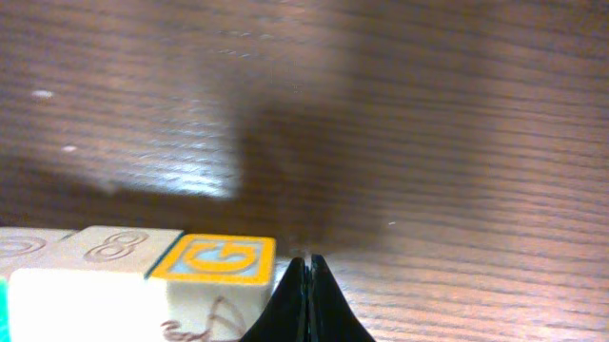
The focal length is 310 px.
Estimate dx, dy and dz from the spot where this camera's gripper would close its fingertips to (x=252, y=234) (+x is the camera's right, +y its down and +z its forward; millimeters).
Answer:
(-16, -13, 9)

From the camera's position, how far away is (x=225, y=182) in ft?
0.330

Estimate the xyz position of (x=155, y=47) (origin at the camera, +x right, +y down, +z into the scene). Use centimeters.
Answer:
(-4.4, -3.7, 9.3)

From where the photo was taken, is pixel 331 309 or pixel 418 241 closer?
pixel 331 309

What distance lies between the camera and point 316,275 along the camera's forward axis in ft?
0.257

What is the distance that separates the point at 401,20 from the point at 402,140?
0.122 ft

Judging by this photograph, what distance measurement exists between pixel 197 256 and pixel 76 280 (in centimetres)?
2.9

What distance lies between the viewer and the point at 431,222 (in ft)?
0.349

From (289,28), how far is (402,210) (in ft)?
0.227

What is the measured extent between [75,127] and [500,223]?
5.71 inches

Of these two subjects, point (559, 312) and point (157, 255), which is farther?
point (559, 312)

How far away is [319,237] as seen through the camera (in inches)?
4.14

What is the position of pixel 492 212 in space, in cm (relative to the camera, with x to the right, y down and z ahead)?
(6.6, 1.5, 10.7)

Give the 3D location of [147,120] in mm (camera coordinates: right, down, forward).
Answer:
(-48, -16, 96)

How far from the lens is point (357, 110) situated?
0.325 feet

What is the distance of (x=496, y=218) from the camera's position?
107 millimetres

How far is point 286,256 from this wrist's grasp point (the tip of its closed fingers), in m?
0.013

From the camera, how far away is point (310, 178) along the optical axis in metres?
0.102

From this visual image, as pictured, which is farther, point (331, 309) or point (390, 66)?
point (390, 66)

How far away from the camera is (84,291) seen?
7.6cm

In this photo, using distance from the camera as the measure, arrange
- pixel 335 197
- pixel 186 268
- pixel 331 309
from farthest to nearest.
pixel 335 197, pixel 186 268, pixel 331 309

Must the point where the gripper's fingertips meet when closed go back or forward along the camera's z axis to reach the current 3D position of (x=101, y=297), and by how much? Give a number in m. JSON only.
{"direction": "back", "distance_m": 0.018}

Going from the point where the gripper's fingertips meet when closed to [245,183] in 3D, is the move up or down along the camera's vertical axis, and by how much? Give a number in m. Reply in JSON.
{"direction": "up", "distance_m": 0.030}

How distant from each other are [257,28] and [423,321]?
11.6cm

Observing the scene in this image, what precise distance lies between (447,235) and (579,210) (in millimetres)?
48

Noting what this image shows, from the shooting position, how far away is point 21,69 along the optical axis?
0.303 ft

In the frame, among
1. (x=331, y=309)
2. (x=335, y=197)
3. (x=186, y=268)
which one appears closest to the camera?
(x=331, y=309)
